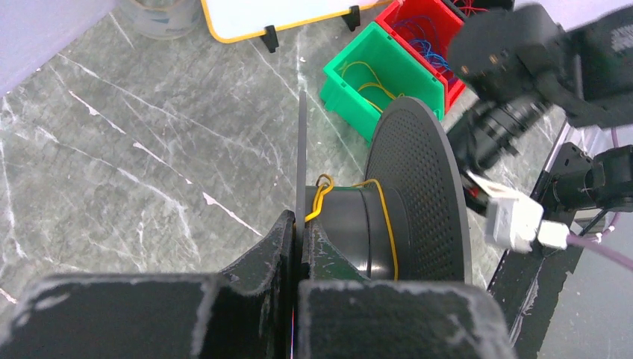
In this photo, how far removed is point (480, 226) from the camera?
52.3 centimetres

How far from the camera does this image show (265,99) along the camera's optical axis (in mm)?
488

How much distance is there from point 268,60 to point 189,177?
0.715ft

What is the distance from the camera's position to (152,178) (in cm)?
42.7

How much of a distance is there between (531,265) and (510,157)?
0.185 m

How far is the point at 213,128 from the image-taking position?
1.510ft

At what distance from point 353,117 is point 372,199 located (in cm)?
31.8

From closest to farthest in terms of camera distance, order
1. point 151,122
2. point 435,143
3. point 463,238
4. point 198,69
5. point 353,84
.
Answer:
point 463,238 < point 435,143 < point 151,122 < point 198,69 < point 353,84

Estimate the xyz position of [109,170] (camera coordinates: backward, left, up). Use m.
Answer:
(-0.417, 0.270, 0.015)

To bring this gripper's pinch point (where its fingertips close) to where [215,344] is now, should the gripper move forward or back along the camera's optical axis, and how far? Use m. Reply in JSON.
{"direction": "back", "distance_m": 0.114}

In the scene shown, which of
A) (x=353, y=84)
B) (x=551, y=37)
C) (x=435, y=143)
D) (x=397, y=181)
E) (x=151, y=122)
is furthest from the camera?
(x=353, y=84)

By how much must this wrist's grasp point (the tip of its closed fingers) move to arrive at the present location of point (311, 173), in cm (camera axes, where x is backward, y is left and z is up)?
(-32.9, 0.0, 2.9)

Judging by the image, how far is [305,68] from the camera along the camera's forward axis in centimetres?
51.4

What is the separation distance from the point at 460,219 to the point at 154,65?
0.477m

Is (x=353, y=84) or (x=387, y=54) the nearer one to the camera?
(x=387, y=54)

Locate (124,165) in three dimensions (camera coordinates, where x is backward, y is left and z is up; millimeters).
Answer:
(-422, 253, 21)

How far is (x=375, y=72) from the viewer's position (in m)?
0.532

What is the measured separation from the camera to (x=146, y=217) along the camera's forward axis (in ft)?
1.364

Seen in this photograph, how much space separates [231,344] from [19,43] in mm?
566

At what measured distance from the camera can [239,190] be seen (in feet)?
1.477

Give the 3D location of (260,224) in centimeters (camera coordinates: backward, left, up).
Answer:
(-44.7, 7.6, -6.0)

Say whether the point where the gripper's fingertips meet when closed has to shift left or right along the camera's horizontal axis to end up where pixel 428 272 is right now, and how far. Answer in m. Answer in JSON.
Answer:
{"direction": "right", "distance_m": 0.058}

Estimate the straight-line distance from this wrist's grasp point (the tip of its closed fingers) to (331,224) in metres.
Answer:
0.030

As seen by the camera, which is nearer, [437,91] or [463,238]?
[463,238]

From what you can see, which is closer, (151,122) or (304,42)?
(151,122)

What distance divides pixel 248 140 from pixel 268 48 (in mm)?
153

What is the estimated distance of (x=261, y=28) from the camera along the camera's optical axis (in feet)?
1.569
